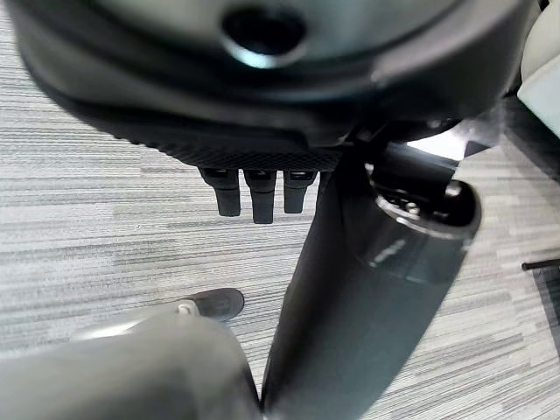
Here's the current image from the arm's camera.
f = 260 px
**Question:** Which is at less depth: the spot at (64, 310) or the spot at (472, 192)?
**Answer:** the spot at (472, 192)

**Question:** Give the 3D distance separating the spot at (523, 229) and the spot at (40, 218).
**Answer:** 1.296 m

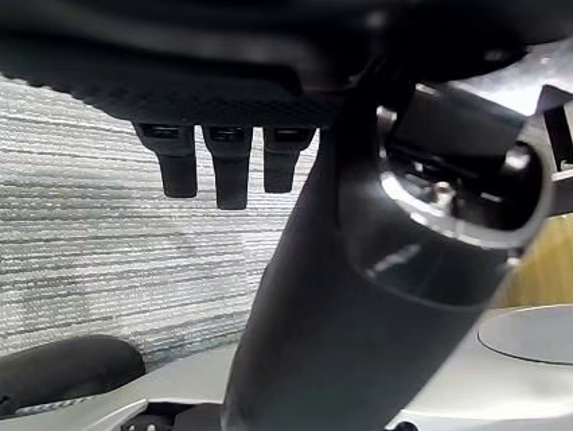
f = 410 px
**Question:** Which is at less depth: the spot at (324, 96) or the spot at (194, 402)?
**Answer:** the spot at (324, 96)

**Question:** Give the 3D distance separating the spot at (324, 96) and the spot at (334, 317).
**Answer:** 0.035 m

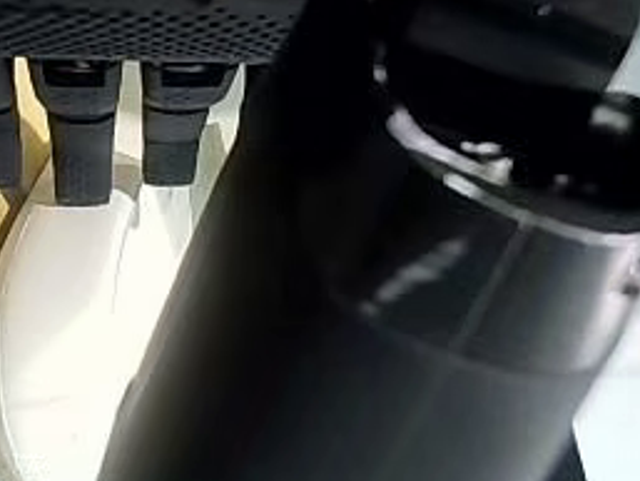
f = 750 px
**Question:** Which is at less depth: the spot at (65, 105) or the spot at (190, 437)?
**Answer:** the spot at (190, 437)

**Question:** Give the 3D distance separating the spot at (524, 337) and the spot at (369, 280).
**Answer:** 0.011 m

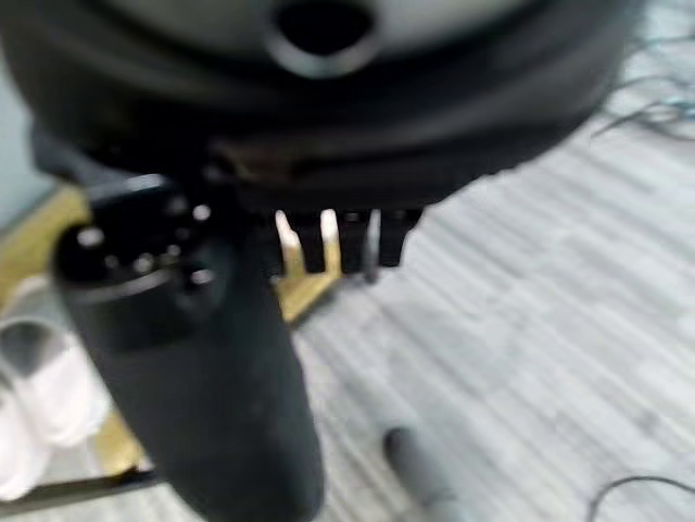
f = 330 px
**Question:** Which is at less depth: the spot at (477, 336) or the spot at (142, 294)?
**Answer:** the spot at (142, 294)

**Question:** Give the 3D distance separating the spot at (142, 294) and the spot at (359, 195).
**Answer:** 0.046 m

